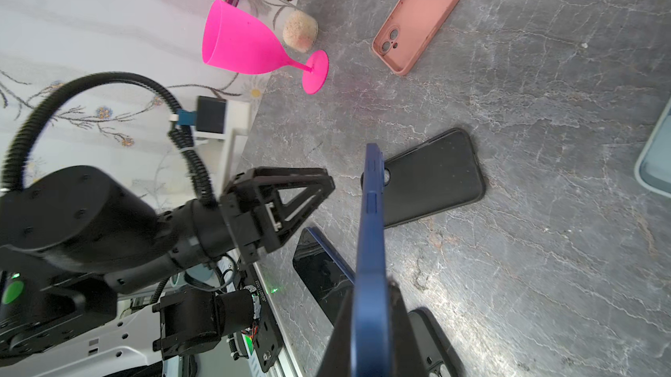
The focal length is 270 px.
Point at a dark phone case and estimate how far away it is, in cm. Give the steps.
Location: (435, 174)
Opposite edges: (417, 146), (437, 212)
Size in pixels = sqrt((437 - 417)**2 + (212 - 146)**2) = 69 px
True size ~ 7.4 cm
Distance = focal length * true size / size in pixels = 270 * 7.4 / 69 = 29.0 cm
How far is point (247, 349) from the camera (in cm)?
50.6
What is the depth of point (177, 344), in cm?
37.6
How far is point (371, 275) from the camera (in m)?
0.067
